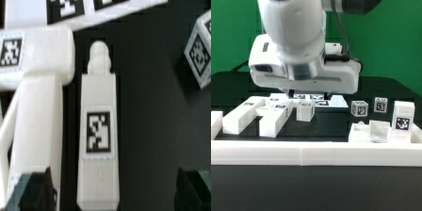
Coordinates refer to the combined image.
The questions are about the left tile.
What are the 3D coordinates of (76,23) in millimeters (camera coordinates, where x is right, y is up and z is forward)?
(-38, 57, 189)

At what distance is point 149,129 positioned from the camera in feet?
0.512

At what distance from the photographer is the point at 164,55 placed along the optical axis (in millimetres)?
180

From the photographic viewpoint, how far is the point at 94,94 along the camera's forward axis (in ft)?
0.434

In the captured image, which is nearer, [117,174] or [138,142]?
[117,174]

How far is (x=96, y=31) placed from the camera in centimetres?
18.8

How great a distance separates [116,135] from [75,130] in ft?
0.174

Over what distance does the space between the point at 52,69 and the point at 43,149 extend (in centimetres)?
4.9

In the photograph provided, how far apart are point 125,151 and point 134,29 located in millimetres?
91

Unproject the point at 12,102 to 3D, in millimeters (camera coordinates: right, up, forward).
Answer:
(-88, 1, 139)

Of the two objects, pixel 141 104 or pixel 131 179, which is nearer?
pixel 131 179

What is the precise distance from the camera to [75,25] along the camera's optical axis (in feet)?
0.619

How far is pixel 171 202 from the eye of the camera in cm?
13.8

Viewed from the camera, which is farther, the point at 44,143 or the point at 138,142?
the point at 138,142

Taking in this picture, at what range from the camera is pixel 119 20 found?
0.193 m

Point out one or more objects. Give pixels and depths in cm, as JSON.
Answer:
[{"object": "white post", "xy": [97, 132], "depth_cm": 12.3}, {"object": "tagged cube", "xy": [200, 52], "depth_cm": 15.8}]

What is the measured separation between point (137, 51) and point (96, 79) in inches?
2.73

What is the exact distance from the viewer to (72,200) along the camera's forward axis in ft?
0.453
